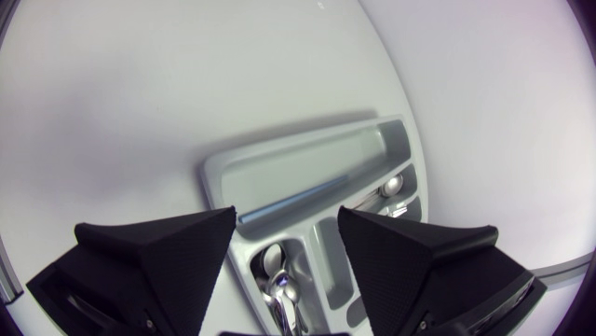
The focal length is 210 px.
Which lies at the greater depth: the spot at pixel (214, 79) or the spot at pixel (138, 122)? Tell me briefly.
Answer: The spot at pixel (214, 79) is deeper.
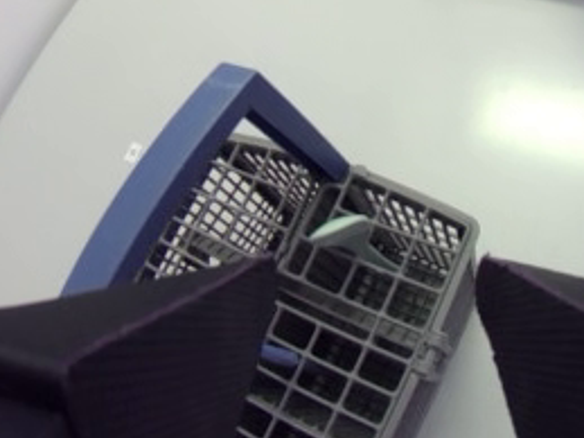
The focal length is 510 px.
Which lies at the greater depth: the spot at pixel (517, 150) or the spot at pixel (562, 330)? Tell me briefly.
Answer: The spot at pixel (517, 150) is deeper.
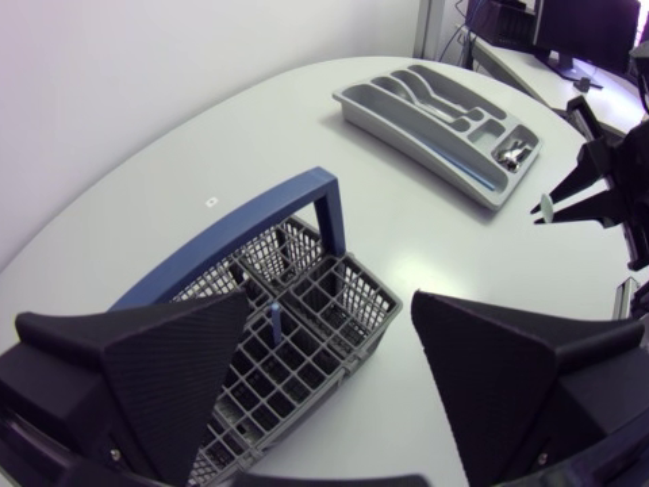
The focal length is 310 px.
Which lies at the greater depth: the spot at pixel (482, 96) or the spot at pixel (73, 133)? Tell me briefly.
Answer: The spot at pixel (482, 96) is deeper.
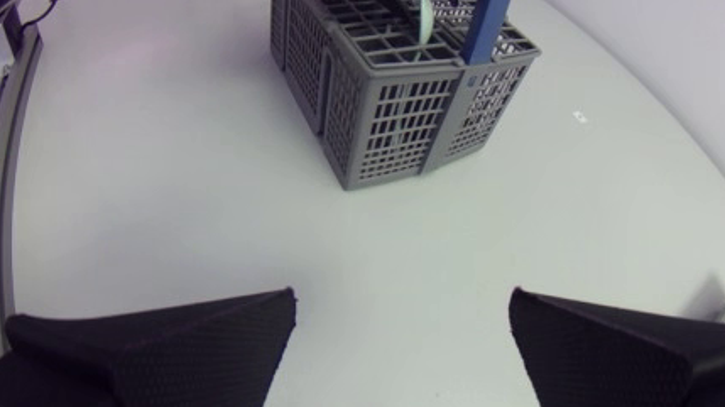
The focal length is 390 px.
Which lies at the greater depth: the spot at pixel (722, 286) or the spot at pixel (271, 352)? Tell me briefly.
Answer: The spot at pixel (722, 286) is deeper.
